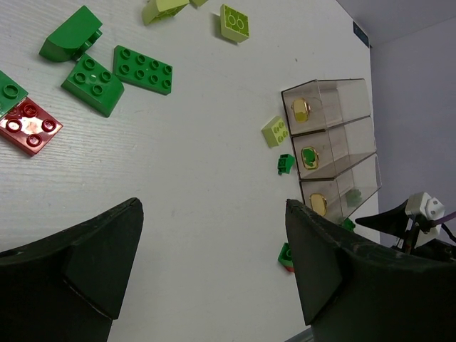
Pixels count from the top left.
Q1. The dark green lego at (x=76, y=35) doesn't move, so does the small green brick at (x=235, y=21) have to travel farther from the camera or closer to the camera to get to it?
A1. closer

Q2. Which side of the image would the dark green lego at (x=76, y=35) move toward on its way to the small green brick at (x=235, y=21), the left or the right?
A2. right

